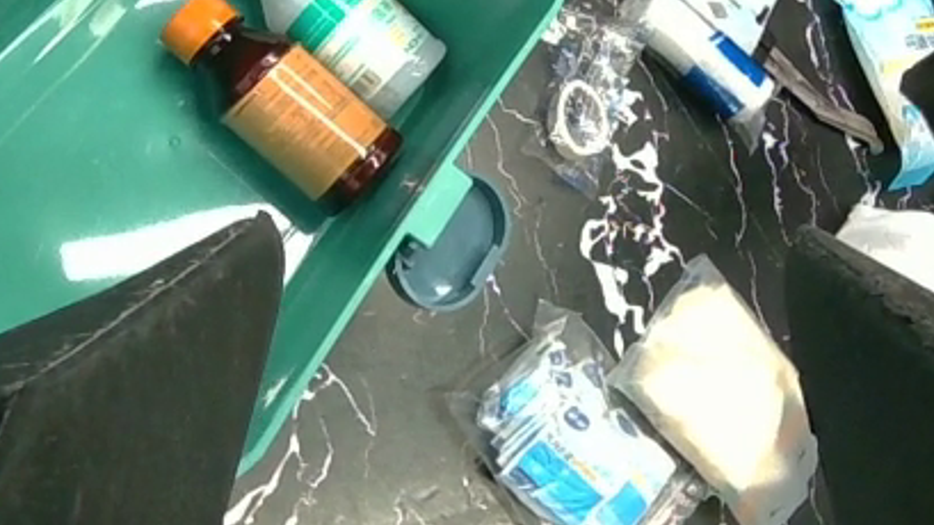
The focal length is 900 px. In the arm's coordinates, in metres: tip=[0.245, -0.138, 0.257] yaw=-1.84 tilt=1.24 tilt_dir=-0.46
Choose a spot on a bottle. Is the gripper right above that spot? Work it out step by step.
Bottle: at (277, 99)
Where the gripper would land: (321, 316)
Gap right in the image ≈ -0.005 m
Gap up in the image ≈ 0.088 m
Image right, in the arm's axes = (cos(yaw), sin(yaw)) = (cos(-1.84), sin(-1.84)) = (-0.266, -0.964)
Image up, in the arm's axes = (-sin(yaw), cos(yaw)) = (0.964, -0.266)
Move = gap right × image right + gap up × image up = -0.005 × (-0.266, -0.964) + 0.088 × (0.964, -0.266) = (0.086, -0.019) m
Target = tip + move = (0.245, -0.138) + (0.086, -0.019) = (0.331, -0.157) m
Length of the move = √(0.086² + (-0.019)²) = 0.088 m
Lined up (within 0.02 m)? 0.088 ≥ 0.02, so no
